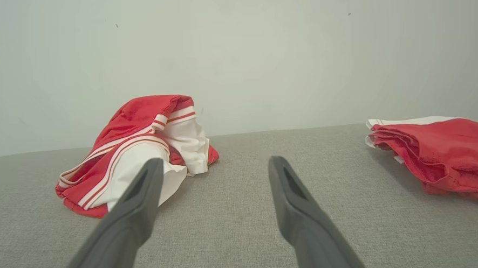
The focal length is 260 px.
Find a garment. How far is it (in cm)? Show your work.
Location: (151, 130)
Edges: (68, 207), (195, 116)
Apparent span = √((195 − 68)² + (207 − 116)²) = 156 px
True span ≈ 19.5 cm
Depth = focal length × true span / apparent span = 260 × 19.5 / 156 = 32.5 cm
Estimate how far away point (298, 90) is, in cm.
66.1
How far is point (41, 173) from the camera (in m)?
0.432
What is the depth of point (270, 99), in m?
0.679
